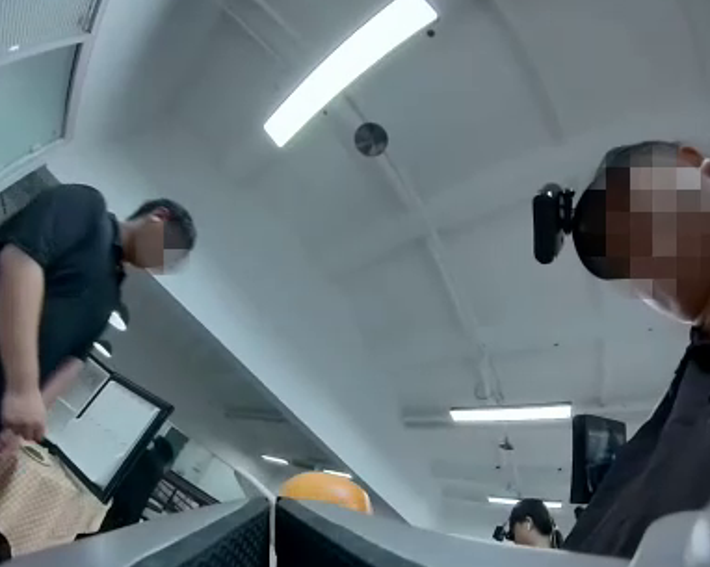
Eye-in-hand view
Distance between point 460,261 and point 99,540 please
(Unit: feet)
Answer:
10.4 feet
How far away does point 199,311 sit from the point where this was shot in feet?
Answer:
7.3 feet
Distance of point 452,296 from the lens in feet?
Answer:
10.3 feet
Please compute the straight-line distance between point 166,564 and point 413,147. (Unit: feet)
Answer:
9.5 feet
